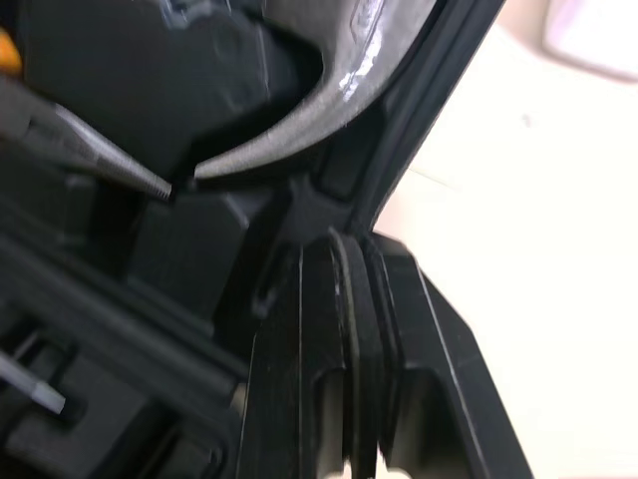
> Please report the distance between the lens and the point at (194, 272). Report lengths in centimetres. Tell me briefly.
11.5 cm, roughly.
> From where the camera sits, does the point at (374, 303) lie nearer than the point at (338, 192)? True or false?
true
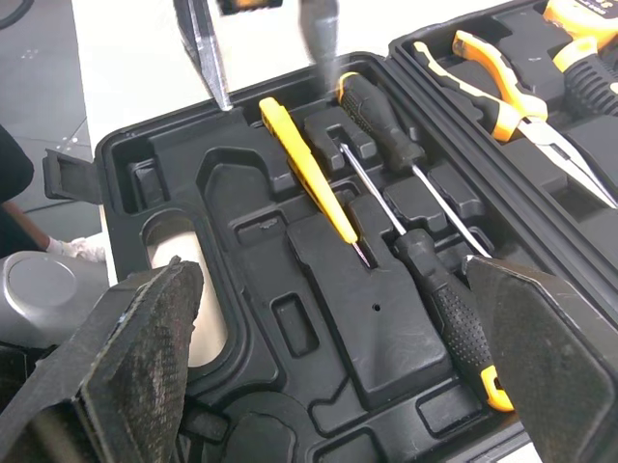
> Please report the distance between the lens and the point at (575, 269). Report lengths in centimetres. Tell me briefly.
16.2 cm, roughly.
> From where the camera sits, does the point at (592, 123) lie nearer than the point at (215, 50)? True or false?
false
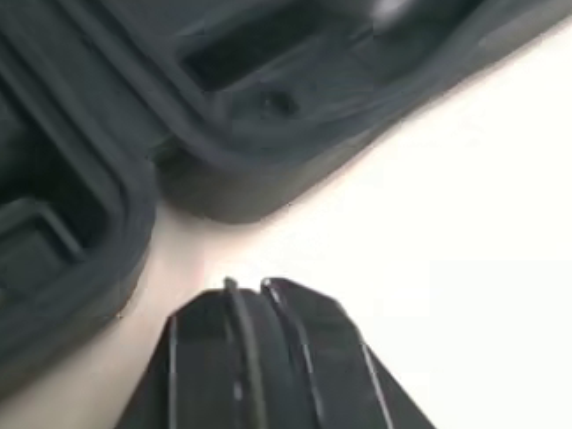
> Please report the distance between the lens and the point at (81, 122). Report lengths in centimetres. Tell me briefly.
10.6 cm, roughly.
> From where the camera sits, does the point at (298, 18) lie nearer than the point at (22, 108)? True or false?
false
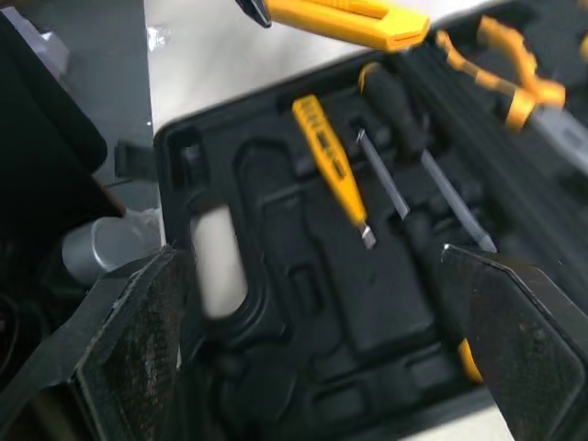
> Please report the distance between the lens and the point at (404, 62). Report lengths in centimetres. Tell me briefly.
24.4 cm, roughly.
> From where the camera sits, does the point at (548, 73) lie nearer than the point at (503, 326)? True or false?
false
